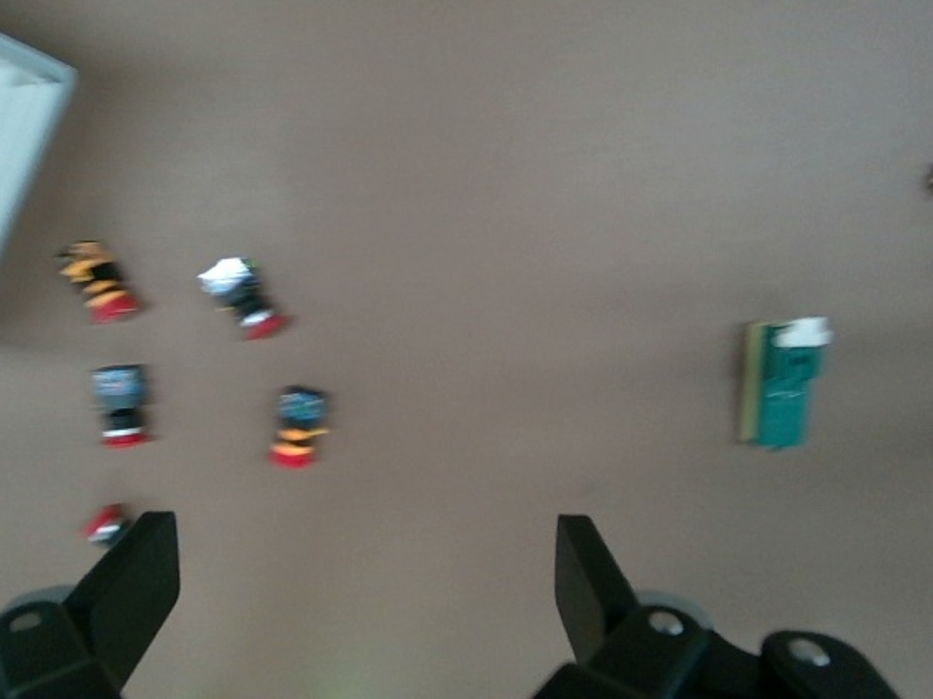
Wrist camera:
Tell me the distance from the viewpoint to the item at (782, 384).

Roughly 0.612 m.

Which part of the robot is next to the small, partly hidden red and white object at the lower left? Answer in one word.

Gripper

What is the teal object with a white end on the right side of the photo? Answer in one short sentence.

It is a small teal block-like object with a white part at its top and a yellowish side.

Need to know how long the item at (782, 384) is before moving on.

Around 0.130 m long.

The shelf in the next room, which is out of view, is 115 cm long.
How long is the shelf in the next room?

115 cm

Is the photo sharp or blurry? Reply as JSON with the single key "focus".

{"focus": "blurry"}

